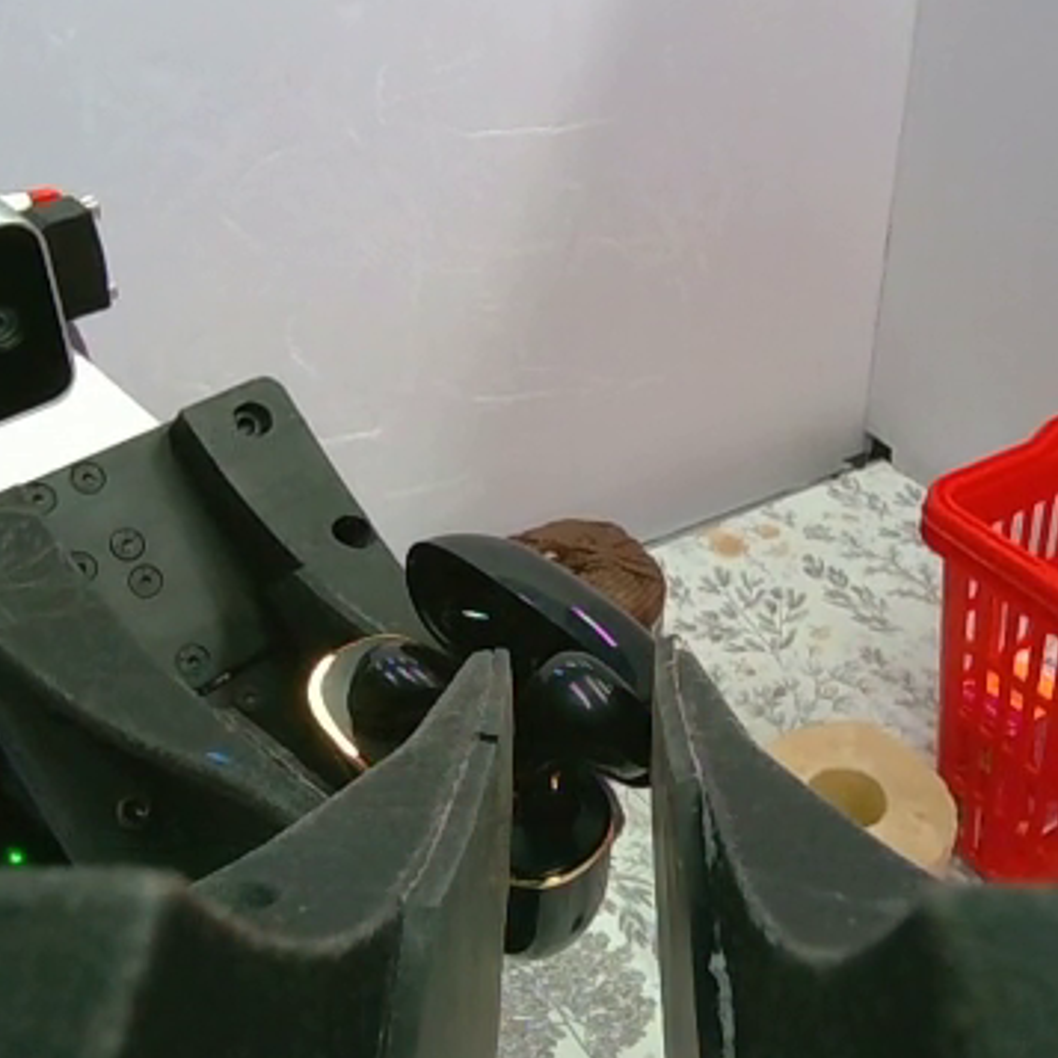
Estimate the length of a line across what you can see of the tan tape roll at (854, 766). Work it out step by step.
Actual size ≈ 9.2 cm
Edges: (807, 727), (954, 837)
Apparent size = sqrt((954 - 807)^2 + (837 - 727)^2) = 184 px
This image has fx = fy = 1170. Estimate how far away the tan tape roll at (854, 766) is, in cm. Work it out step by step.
Distance = focal length * actual size / apparent size = 1170 * 9.2 / 184 = 58.5 cm
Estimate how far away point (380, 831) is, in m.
0.087
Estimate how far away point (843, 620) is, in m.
0.852
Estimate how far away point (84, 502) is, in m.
0.223
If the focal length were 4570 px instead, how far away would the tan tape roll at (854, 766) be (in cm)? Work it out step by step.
Distance = focal length * actual size / apparent size = 4570 * 9.2 / 184 = 228.5 cm
